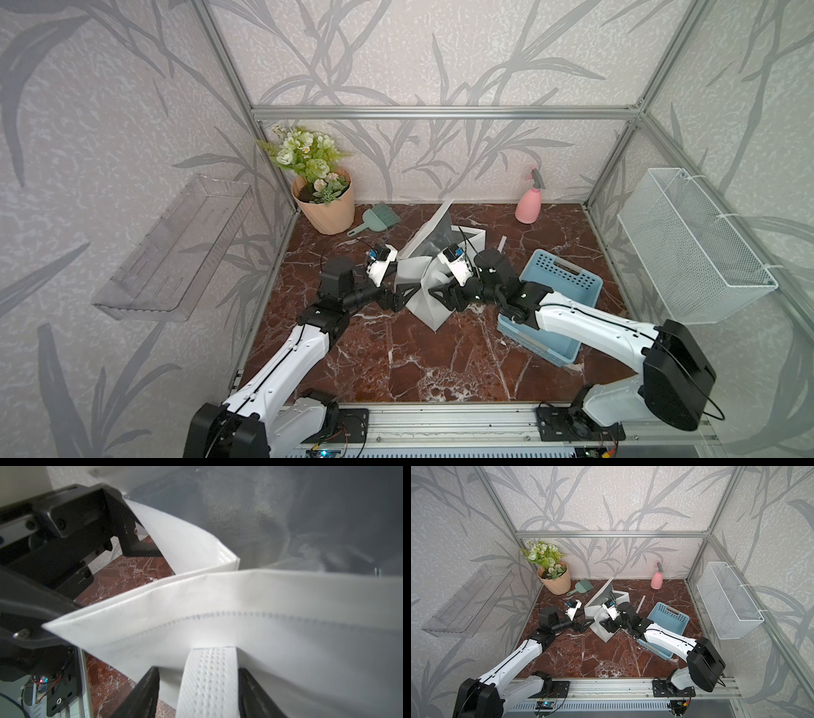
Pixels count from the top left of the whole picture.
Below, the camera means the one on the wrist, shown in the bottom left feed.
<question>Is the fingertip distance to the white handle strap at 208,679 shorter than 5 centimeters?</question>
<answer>yes</answer>
